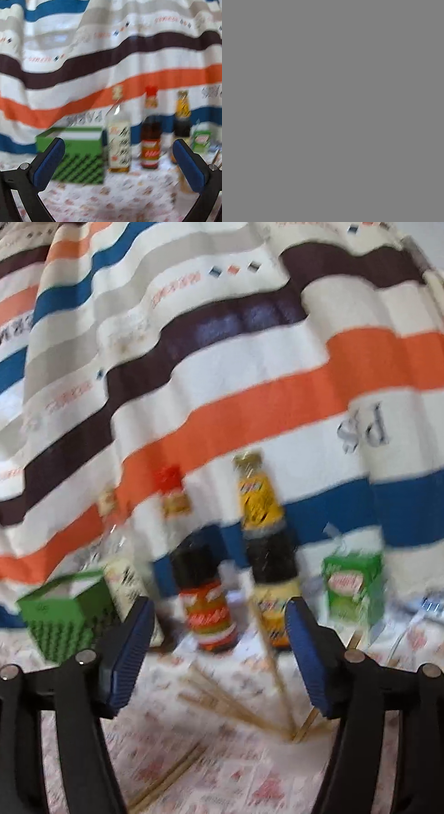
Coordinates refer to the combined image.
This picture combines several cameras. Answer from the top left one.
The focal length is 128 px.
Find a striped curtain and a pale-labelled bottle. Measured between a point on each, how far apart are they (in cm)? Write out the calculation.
Striped curtain: at (97, 46), depth ≈ 36.1 cm
Pale-labelled bottle: at (119, 141), depth ≈ 34.0 cm
Difference in the image plane ≈ 28.7 cm
Depth difference = 36.1 - 34.0 = 2.1 cm
Total distance = sqrt(difference in the image plane^2 + depth difference^2) = sqrt(28.7^2 + 2.1^2) = 28.8 cm
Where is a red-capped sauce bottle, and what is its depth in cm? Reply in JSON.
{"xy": [150, 139], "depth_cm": 35.1}
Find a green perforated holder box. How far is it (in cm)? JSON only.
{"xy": [75, 159], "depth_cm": 27.8}
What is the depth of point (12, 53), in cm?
28.0
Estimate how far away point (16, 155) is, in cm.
31.1
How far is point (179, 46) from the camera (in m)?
0.358
